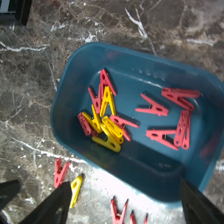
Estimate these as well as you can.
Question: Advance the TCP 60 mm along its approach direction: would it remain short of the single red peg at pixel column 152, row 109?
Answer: yes

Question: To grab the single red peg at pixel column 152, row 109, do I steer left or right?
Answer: right

